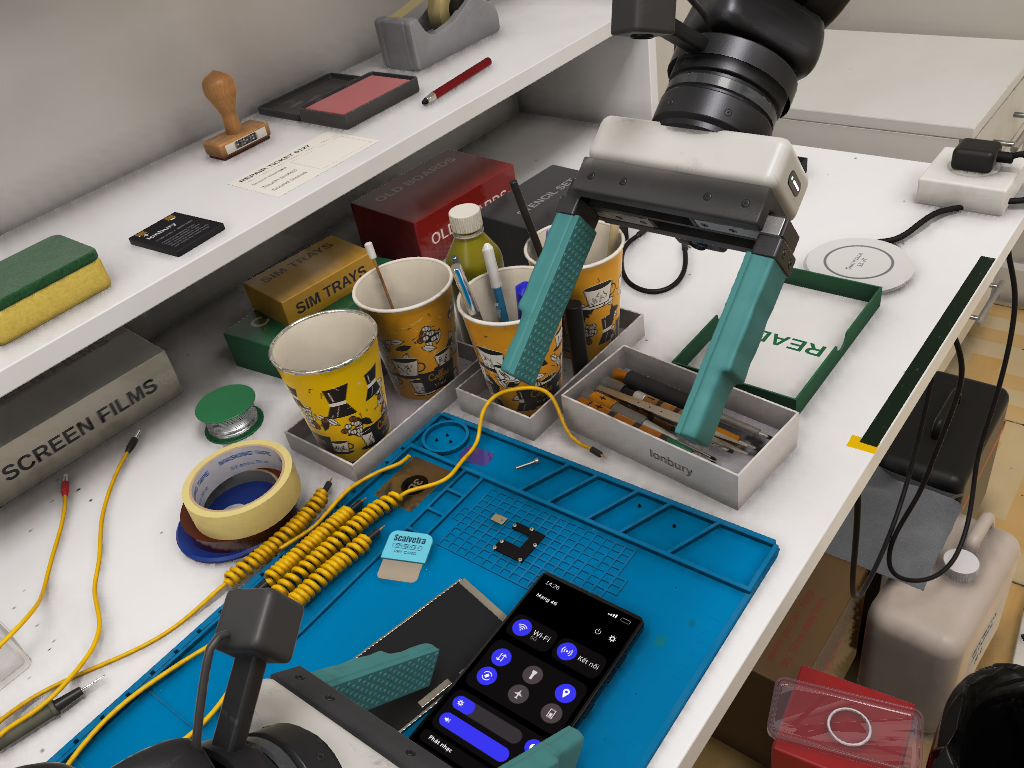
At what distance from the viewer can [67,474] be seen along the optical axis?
763 millimetres

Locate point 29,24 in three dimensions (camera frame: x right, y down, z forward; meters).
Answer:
(-0.419, -0.312, 0.757)

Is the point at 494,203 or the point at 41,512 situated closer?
the point at 41,512

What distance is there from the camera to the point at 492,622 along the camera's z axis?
1.868 ft

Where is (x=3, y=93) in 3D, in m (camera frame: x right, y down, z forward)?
(-0.441, -0.252, 0.756)

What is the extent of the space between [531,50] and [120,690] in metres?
0.762

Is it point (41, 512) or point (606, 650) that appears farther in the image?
point (41, 512)

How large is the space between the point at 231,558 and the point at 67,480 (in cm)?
21.1

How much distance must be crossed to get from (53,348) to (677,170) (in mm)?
453

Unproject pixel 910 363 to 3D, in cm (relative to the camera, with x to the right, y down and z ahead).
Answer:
(32.8, -1.7, 71.9)

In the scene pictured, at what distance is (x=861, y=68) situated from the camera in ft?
5.386

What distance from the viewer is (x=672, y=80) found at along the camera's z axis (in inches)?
18.49

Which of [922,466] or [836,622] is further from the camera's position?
[922,466]

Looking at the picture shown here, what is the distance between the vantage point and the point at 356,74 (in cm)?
101.1

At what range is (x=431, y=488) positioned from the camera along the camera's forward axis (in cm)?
68.1

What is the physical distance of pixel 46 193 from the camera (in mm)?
808

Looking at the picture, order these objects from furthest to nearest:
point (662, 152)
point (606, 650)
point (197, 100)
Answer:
point (197, 100) > point (606, 650) > point (662, 152)

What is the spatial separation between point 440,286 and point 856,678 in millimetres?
960

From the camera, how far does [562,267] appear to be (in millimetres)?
493

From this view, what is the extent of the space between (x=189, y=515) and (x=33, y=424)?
0.623 feet

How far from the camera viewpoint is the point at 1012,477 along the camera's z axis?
1580mm

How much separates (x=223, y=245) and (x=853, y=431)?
1.697ft

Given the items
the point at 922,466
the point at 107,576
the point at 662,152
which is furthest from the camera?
the point at 922,466
